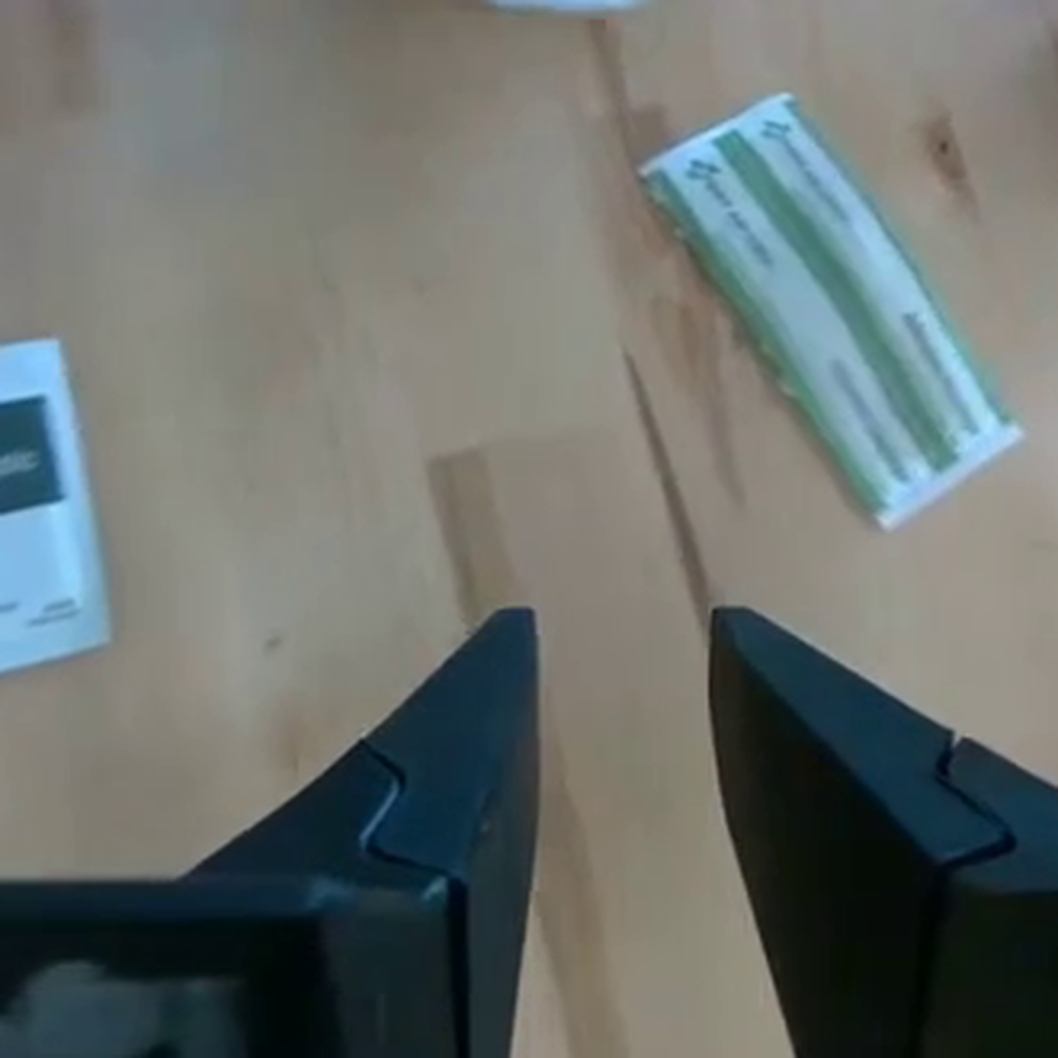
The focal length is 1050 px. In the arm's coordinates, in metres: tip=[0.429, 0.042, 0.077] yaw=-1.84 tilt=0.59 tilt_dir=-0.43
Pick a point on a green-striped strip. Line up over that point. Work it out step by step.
Green-striped strip: pixel (828, 302)
Spot straight below the gripper: (554, 691)
Gap right in the image: about 0.055 m
Gap up in the image: about 0.078 m
Image right, in the arm's axes = (cos(yaw), sin(yaw)) = (cos(-1.84), sin(-1.84)) = (-0.266, -0.964)
Image up, in the arm's axes = (-sin(yaw), cos(yaw)) = (0.964, -0.266)
Move = gap right * image right + gap up * image up = 0.055 * (-0.266, -0.964) + 0.078 * (0.964, -0.266) = (0.061, -0.074) m
Target = tip + move = (0.429, 0.042) + (0.061, -0.074) = (0.490, -0.032) m
Length of the move = sqrt(0.061^2 + (-0.074)^2) = 0.096 m
Already lined up (within 0.02 m)? 0.096 >= 0.02, so no
